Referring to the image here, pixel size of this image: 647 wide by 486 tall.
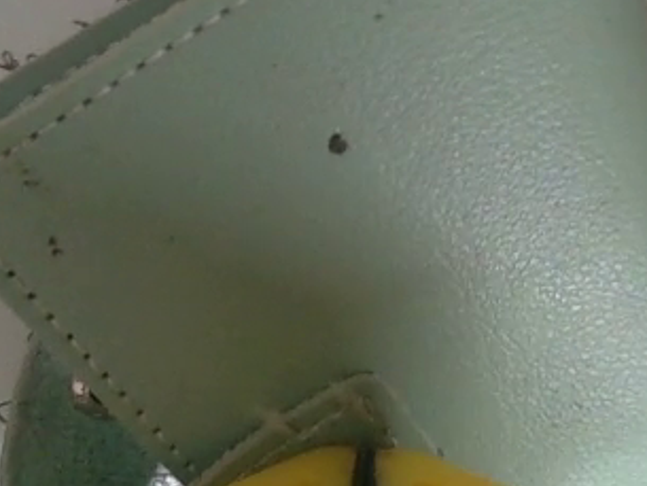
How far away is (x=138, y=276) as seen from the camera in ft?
0.27

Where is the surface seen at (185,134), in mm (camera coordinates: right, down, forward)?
(-13, -10, 78)

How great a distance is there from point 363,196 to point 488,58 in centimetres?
1.8

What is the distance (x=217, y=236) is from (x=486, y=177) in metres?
0.03

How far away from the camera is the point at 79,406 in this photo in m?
0.10

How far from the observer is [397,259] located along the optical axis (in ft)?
0.28

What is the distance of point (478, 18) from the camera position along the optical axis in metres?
0.08

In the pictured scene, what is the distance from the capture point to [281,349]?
86mm

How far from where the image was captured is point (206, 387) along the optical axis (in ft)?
0.28

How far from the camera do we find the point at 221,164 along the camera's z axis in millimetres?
79

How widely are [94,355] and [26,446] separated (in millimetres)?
24

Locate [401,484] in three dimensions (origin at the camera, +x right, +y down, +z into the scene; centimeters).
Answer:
(0.8, 2.3, 8.1)

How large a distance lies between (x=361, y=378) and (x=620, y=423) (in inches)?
1.27

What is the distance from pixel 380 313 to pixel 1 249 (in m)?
0.04

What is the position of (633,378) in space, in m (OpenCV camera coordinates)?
(0.036, 0.016, 0.095)

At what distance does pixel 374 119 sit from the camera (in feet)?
0.26

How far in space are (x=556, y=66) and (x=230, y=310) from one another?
0.04 metres

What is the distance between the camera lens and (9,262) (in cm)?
8.0
